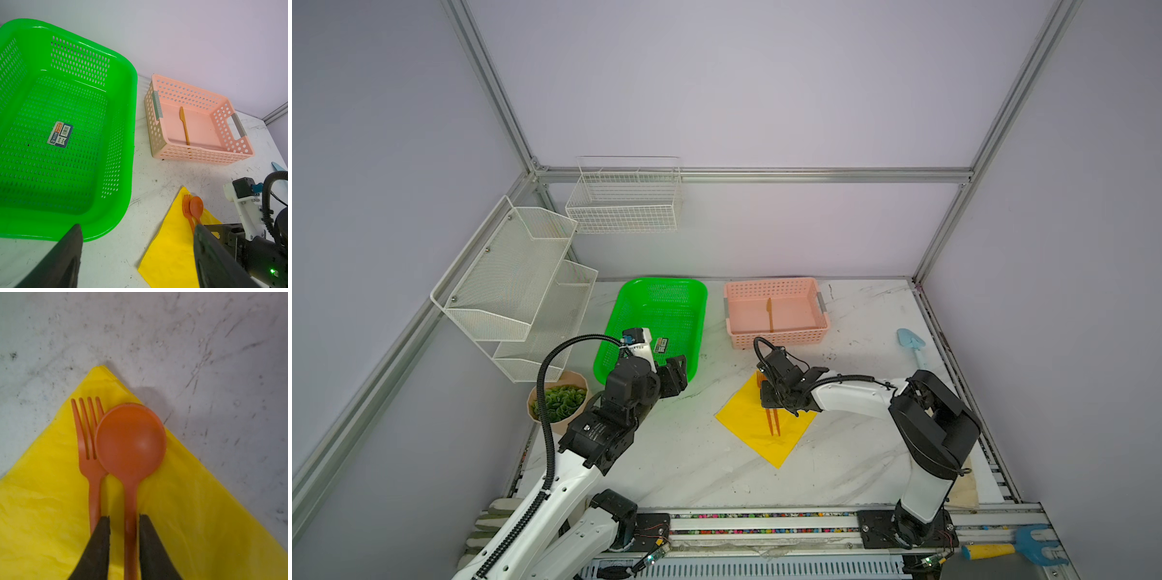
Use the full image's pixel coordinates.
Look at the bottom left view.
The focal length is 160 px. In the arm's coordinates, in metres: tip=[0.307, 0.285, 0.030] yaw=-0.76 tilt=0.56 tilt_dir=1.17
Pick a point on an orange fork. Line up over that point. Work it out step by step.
Orange fork: at (87, 431)
Spot straight below the gripper: (121, 521)
Gap right in the picture ~ -0.021 m
Gap up in the picture ~ 0.051 m
Picture right, in the arm's axes = (cos(yaw), sin(yaw)) = (cos(-0.76), sin(-0.76)) = (0.725, -0.689)
Picture up, in the arm's axes = (-sin(yaw), cos(yaw)) = (0.689, 0.725)
Move = gap right * picture right + gap up * picture up = -0.021 * (0.725, -0.689) + 0.051 * (0.689, 0.725) = (0.020, 0.051) m
Goal = tip + move = (0.307, 0.285) + (0.020, 0.051) = (0.327, 0.336) m
Distance to move = sqrt(0.020**2 + 0.051**2) = 0.055 m
Already lined up (within 0.02 m)? 0.055 >= 0.02, so no
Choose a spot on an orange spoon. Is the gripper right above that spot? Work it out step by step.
Orange spoon: at (131, 441)
Spot straight below the gripper: (121, 521)
Gap right in the picture ~ 0.008 m
Gap up in the picture ~ 0.045 m
Picture right, in the arm's axes = (cos(yaw), sin(yaw)) = (cos(-0.76), sin(-0.76)) = (0.725, -0.689)
Picture up, in the arm's axes = (-sin(yaw), cos(yaw)) = (0.689, 0.725)
Move = gap right * picture right + gap up * picture up = 0.008 * (0.725, -0.689) + 0.045 * (0.689, 0.725) = (0.037, 0.027) m
Goal = tip + move = (0.307, 0.285) + (0.037, 0.027) = (0.344, 0.312) m
Distance to move = sqrt(0.037**2 + 0.027**2) = 0.046 m
Lined up (within 0.02 m)? 0.046 >= 0.02, so no
